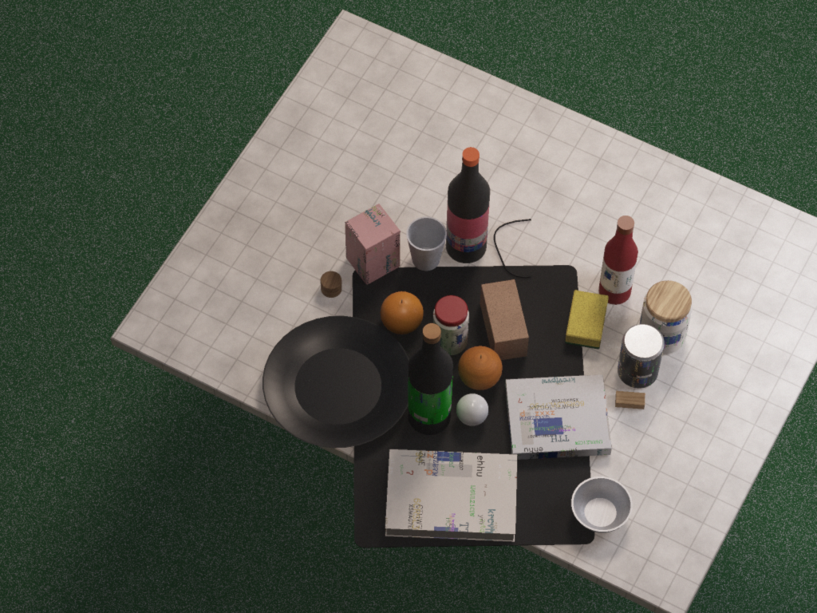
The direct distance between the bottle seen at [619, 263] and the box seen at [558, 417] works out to 29 centimetres.
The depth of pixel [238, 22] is 541 centimetres.
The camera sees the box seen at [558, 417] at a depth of 399 centimetres.
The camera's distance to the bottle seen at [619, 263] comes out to 402 centimetres.
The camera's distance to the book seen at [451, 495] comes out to 390 centimetres.
